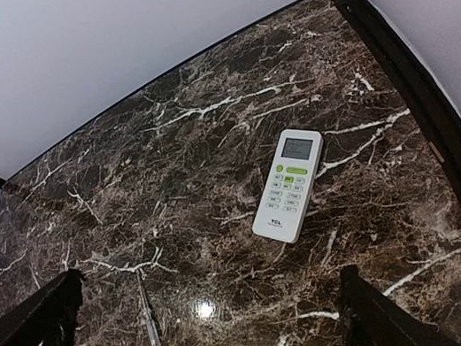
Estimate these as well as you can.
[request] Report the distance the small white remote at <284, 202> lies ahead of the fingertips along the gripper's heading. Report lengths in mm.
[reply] 212 mm
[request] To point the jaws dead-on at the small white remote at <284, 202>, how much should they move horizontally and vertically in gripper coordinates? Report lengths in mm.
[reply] right: 86 mm / down: 121 mm
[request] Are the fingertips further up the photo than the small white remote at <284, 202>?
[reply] no
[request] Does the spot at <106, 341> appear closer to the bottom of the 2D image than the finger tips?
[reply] yes
